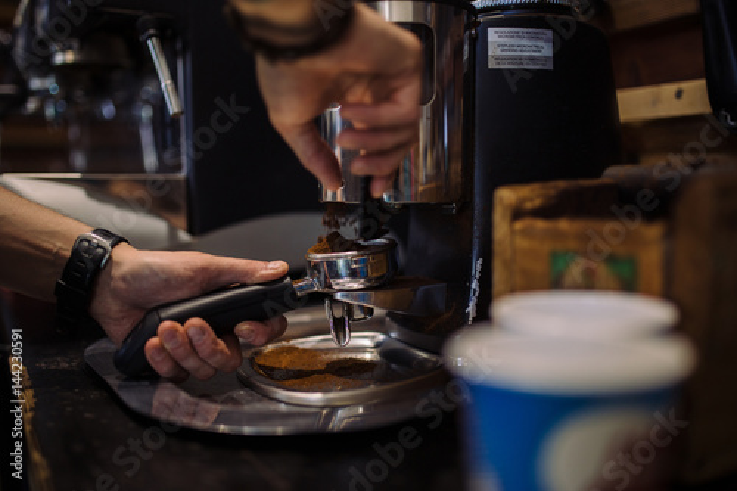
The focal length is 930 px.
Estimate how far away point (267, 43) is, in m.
0.452
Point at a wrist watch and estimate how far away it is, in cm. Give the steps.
Location: (81, 276)
Endpoints: (59, 331), (102, 229)
Size in the image = √((102 - 59)² + (331 - 229)²) = 111 px
True size ≈ 8.2 cm
Depth = focal length × true size / size in the image = 930 × 8.2 / 111 = 68.7 cm
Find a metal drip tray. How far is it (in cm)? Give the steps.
Location: (339, 370)
Endpoints: (238, 372), (441, 369)
Size in the image = √((441 - 238)² + (372 - 369)²) = 203 px
True size ≈ 13.9 cm
Depth = focal length × true size / size in the image = 930 × 13.9 / 203 = 63.7 cm
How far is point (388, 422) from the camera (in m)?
0.534
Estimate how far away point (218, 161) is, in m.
1.031
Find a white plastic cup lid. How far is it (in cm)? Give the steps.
Location: (568, 363)
Endpoints: (447, 357), (692, 366)
Size in the image = √((692 - 447)² + (366 - 357)²) = 245 px
True size ≈ 9.4 cm
Depth = focal length × true size / size in the image = 930 × 9.4 / 245 = 35.7 cm
